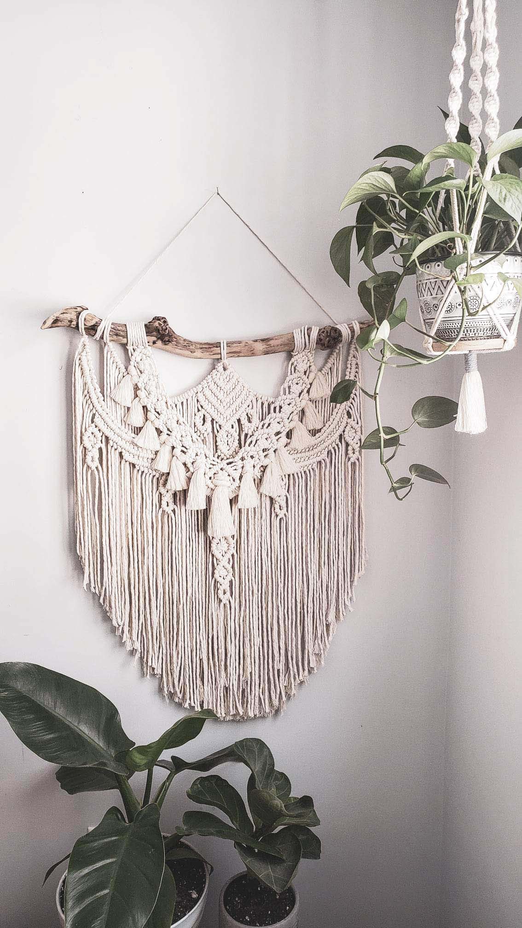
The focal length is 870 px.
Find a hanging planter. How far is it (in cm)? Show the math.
Pixel: (480, 302)
Edges: (421, 316), (519, 294)
Size in pixels = sqrt((519 - 421)**2 + (316 - 294)**2) = 100 px
Physical size ~ 15.5 cm
Distance from the camera = focal length * physical size / size in pixels = 870 * 15.5 / 100 = 134.8 cm
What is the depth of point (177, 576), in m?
1.701
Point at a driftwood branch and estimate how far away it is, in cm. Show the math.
Pixel: (187, 345)
Edges: (42, 326), (365, 326)
Size in pixels = 365 - 42 = 323 px
Physical size ~ 61.5 cm
Distance from the camera = focal length * physical size / size in pixels = 870 * 61.5 / 323 = 165.7 cm
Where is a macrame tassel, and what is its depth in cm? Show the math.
Pixel: (471, 400)
Edges: (471, 352), (471, 434)
Size in pixels = 434 - 352 = 82 px
Physical size ~ 13.2 cm
Distance from the camera = focal length * physical size / size in pixels = 870 * 13.2 / 82 = 140.0 cm
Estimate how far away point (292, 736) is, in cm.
182.9
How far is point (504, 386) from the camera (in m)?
1.675
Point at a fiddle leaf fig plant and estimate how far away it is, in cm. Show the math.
Pixel: (261, 818)
Edges: (201, 758), (298, 864)
Size in pixels = sqrt((298 - 201)**2 + (864 - 758)**2) = 144 px
Physical size ~ 25.7 cm
Distance from the camera = focal length * physical size / size in pixels = 870 * 25.7 / 144 = 155.3 cm
